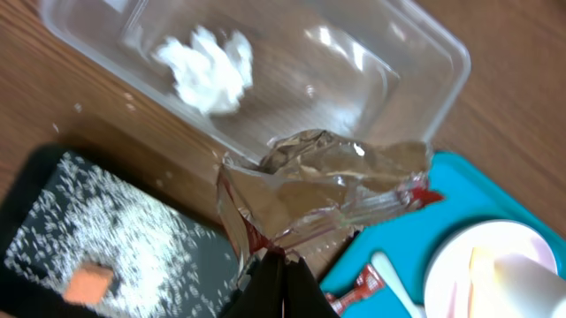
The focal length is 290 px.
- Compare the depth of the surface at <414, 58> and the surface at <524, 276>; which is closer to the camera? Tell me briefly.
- It looks like the surface at <414, 58> is nearer.
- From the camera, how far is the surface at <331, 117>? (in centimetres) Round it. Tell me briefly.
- 34 cm.
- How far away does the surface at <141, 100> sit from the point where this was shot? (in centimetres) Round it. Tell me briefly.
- The camera is 32 cm from the surface at <141, 100>.
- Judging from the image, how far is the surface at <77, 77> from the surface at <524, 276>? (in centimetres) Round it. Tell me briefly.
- About 56 cm, straight-line.
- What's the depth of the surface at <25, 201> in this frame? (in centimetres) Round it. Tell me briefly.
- It's roughly 31 cm from the lens.
